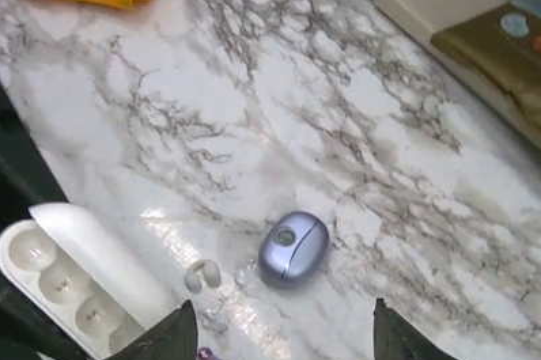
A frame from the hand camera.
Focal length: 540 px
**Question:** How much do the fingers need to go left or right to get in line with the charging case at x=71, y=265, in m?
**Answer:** 0.074 metres left, roughly.

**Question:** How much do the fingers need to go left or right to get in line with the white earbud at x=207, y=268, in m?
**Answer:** 0.070 metres left, roughly.

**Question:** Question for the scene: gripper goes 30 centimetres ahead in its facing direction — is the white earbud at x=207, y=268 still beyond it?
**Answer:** No

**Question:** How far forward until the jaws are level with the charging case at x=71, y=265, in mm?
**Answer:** About 34 millimetres along the axis.

